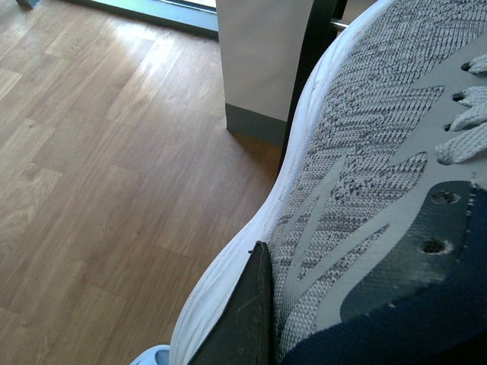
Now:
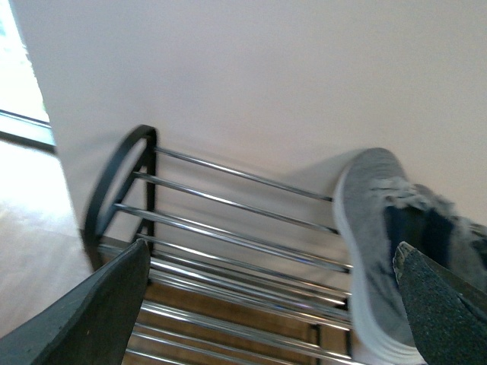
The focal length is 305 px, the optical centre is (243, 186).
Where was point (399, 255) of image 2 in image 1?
on the gripper
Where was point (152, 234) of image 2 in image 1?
hidden
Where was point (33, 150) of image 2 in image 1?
[171, 31]
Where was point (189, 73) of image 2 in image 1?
out of view
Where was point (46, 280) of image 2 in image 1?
[197, 154]
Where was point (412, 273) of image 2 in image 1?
on the gripper
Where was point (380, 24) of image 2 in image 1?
out of view
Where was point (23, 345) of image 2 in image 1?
on the gripper
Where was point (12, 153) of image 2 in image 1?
[154, 35]
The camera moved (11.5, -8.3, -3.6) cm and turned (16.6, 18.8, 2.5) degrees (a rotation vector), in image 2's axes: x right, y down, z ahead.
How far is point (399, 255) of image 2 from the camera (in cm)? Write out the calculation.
In image 1: it moves with the camera, so can't triangulate
Estimated depth ≈ 9.8 cm
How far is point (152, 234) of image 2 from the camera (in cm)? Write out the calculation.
In image 1: hidden, so can't triangulate
Estimated depth ≈ 66.6 cm
